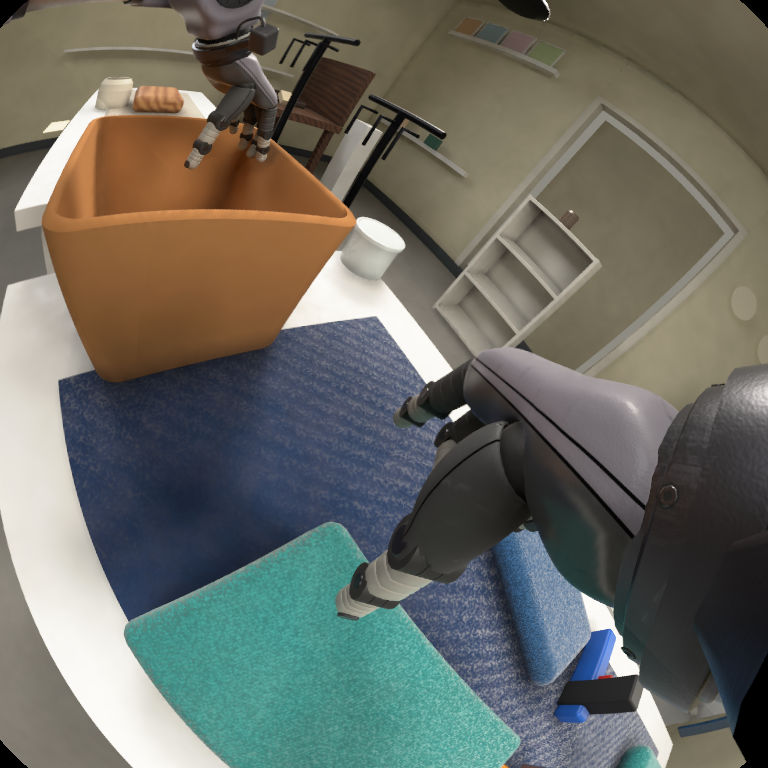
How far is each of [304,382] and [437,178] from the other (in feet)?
10.85

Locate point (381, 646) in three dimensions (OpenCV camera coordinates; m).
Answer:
(-0.002, 0.176, 0.161)

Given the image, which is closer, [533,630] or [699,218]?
[533,630]

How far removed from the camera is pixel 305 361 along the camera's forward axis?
0.41 metres

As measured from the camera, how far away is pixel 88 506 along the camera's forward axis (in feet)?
0.58

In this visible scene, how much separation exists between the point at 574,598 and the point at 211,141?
0.76m

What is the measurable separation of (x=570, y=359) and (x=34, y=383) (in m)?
3.21

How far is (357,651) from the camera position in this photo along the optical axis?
15.3 centimetres

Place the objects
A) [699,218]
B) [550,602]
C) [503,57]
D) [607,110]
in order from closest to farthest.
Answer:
1. [550,602]
2. [699,218]
3. [607,110]
4. [503,57]

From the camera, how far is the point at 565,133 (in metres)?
1.81

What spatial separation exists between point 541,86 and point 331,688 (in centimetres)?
369.5

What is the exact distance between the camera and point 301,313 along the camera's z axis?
467 millimetres

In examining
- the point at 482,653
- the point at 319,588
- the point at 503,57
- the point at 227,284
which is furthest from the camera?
the point at 503,57

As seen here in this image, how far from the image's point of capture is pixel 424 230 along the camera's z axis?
3102 millimetres

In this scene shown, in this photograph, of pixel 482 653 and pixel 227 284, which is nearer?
pixel 227 284

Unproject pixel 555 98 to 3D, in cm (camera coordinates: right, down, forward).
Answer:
(155.7, -259.2, 171.5)

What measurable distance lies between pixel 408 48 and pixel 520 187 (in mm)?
2468

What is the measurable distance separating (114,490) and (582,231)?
3.18 m

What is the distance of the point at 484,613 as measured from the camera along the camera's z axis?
0.32 metres

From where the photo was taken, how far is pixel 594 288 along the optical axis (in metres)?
2.27

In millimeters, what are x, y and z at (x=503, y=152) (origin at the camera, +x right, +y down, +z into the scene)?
(1125, -2180, 2265)

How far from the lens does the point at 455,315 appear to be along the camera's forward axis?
233.8 cm
